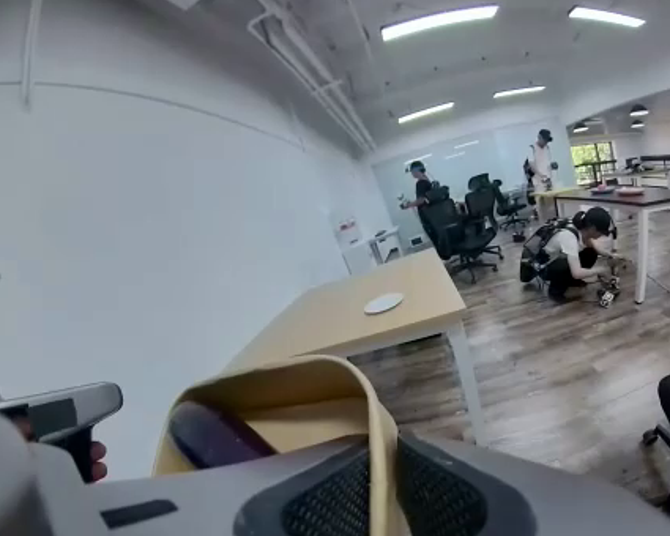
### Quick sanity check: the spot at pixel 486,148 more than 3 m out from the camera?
Yep.

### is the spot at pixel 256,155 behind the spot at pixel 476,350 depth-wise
Yep.

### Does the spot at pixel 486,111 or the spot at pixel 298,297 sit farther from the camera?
The spot at pixel 486,111.

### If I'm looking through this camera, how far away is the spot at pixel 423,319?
About 0.61 m.

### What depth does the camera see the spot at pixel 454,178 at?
About 4.43 m.

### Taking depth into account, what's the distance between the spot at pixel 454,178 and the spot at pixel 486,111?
About 1.58 m.

